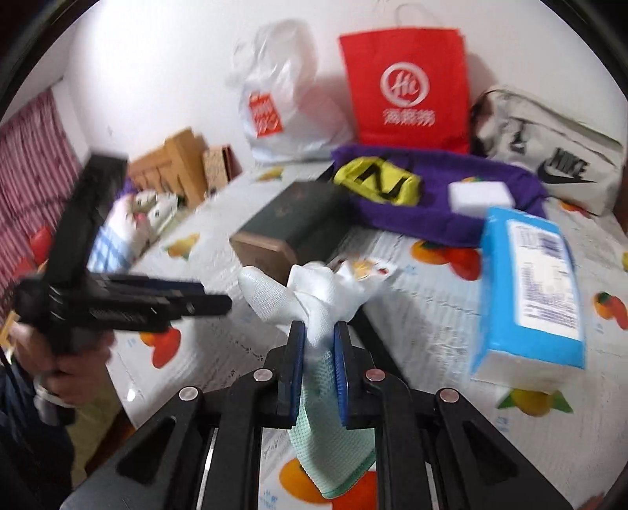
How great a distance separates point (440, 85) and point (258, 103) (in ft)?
1.14

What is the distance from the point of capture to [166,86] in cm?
66.2

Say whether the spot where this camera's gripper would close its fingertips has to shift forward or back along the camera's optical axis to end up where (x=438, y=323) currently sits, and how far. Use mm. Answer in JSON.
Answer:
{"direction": "forward", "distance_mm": 58}

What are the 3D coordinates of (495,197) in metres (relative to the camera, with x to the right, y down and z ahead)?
(0.211, -0.083, 0.225)

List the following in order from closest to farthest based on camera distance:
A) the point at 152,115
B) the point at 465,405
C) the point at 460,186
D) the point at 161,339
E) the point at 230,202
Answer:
the point at 465,405, the point at 161,339, the point at 460,186, the point at 230,202, the point at 152,115

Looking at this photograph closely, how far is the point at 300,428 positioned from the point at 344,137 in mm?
510

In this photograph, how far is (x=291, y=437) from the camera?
0.10m

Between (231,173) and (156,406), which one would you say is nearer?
(156,406)

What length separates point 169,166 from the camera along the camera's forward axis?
91.6cm

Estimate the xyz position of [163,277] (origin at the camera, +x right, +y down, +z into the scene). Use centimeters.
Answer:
(-23.6, 1.6, 31.1)

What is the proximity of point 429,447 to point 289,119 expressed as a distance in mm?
495

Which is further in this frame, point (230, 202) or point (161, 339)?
point (230, 202)

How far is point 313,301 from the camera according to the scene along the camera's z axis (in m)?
0.12

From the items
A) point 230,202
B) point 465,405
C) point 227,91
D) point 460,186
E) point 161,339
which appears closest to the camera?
point 465,405

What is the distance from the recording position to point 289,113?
1.287 feet

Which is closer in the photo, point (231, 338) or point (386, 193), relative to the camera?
point (231, 338)

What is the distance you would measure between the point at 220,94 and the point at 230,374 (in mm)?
861

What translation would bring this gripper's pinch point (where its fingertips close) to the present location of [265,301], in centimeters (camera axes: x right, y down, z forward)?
(-3.3, -1.6, 1.1)

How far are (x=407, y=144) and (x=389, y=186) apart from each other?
0.19 meters

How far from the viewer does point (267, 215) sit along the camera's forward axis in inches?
9.59

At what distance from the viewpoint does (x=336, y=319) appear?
118mm

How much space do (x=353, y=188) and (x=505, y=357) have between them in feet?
0.83

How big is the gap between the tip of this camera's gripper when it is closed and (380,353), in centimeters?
7.2

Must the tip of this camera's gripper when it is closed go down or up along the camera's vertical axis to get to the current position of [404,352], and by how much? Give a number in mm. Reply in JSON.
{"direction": "down", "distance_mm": 32}

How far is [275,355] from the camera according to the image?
0.297 feet

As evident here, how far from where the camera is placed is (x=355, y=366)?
8.1 centimetres

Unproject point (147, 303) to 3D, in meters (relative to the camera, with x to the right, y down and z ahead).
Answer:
(-0.095, 0.020, 0.108)
